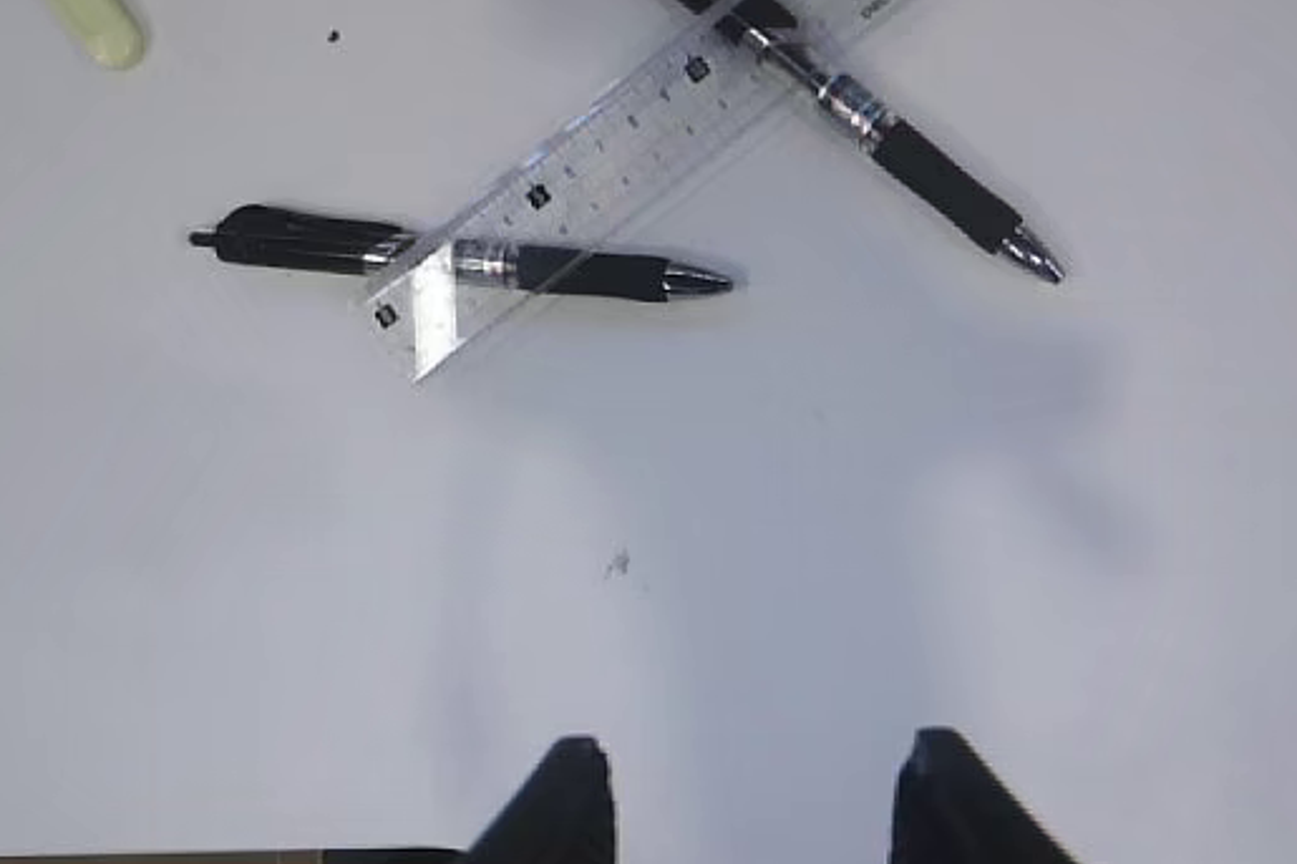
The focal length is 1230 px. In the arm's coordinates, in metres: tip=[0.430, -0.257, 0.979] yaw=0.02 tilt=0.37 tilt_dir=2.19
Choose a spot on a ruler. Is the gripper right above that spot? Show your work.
Ruler: at (696, 94)
Spot straight below the gripper: (893, 525)
Gap right in the picture ≈ -0.049 m
Gap up in the picture ≈ 0.104 m
Picture right, in the arm's axes = (cos(yaw), sin(yaw)) = (cos(0.02), sin(0.02)) = (1.000, 0.020)
Picture up, in the arm's axes = (-sin(yaw), cos(yaw)) = (-0.020, 1.000)
Move = gap right * picture right + gap up * picture up = -0.049 * (1.000, 0.020) + 0.104 * (-0.020, 1.000) = (-0.051, 0.103) m
Target = tip + move = (0.430, -0.257) + (-0.051, 0.103) = (0.379, -0.154) m
Length of the move = sqrt((-0.051)^2 + 0.103^2) = 0.115 m
Lined up (within 0.02 m)? 0.115 >= 0.02, so no
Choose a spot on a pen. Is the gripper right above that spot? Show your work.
Pen: at (759, 23)
Spot straight below the gripper: (893, 525)
Gap right in the picture ≈ -0.034 m
Gap up in the picture ≈ 0.120 m
Picture right, in the arm's axes = (cos(yaw), sin(yaw)) = (cos(0.02), sin(0.02)) = (1.000, 0.020)
Picture up, in the arm's axes = (-sin(yaw), cos(yaw)) = (-0.020, 1.000)
Move = gap right * picture right + gap up * picture up = -0.034 * (1.000, 0.020) + 0.120 * (-0.020, 1.000) = (-0.036, 0.119) m
Target = tip + move = (0.430, -0.257) + (-0.036, 0.119) = (0.394, -0.138) m
Length of the move = sqrt((-0.036)^2 + 0.119^2) = 0.124 m
Lined up (within 0.02 m)? 0.124 >= 0.02, so no
